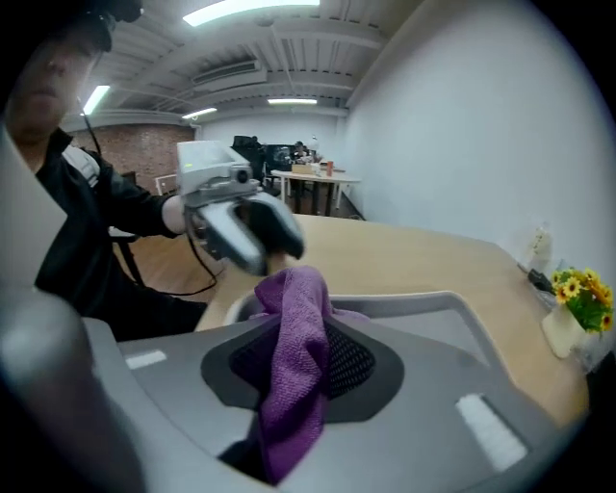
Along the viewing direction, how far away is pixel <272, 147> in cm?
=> 364.6 cm.
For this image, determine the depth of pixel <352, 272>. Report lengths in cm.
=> 20.8 cm.
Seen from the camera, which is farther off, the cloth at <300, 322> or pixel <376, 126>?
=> Pixel <376, 126>.
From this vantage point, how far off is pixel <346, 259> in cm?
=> 23.4 cm.
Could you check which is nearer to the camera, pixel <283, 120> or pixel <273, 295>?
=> Pixel <273, 295>.
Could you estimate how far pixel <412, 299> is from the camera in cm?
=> 13.2 cm.
